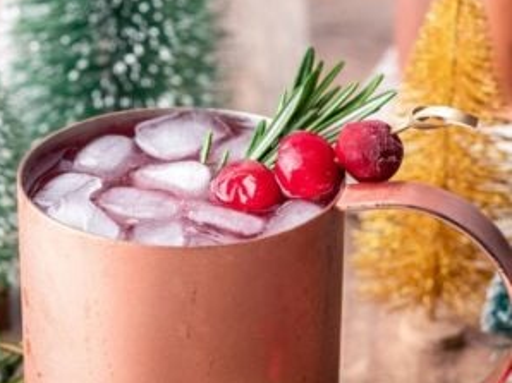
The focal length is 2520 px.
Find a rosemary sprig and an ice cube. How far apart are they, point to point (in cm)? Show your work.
Rosemary sprig: pixel (316, 107), depth ≈ 70.2 cm
Ice cube: pixel (179, 134), depth ≈ 70.2 cm
Offset in the image plane ≈ 3.9 cm
Depth offset = 70.2 - 70.2 = 0.0 cm
Straight-line distance = sqrt(offset in the image plane^2 + depth offset^2) = sqrt(3.9^2 + 0.0^2) = 3.9 cm
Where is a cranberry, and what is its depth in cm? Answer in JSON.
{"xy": [246, 186], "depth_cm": 66.2}
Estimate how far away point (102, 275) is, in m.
0.647
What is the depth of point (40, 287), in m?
0.665
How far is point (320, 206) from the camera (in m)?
0.665
